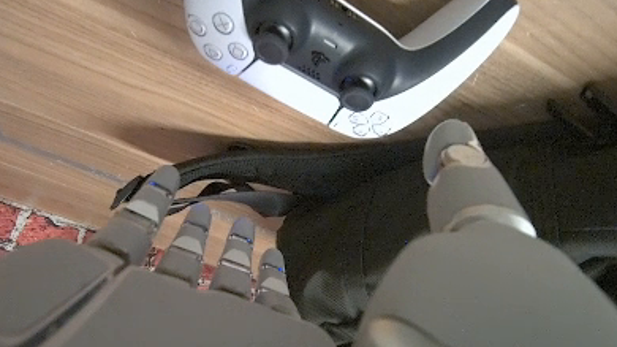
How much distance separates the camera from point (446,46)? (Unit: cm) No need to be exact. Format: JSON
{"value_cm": 18}
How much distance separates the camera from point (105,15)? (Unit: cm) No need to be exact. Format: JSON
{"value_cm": 24}
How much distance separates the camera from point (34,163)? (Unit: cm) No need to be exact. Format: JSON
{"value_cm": 45}
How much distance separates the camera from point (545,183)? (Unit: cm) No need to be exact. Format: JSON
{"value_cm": 22}
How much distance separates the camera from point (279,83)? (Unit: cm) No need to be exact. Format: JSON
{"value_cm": 20}
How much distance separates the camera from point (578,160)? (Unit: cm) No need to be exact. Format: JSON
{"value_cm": 22}
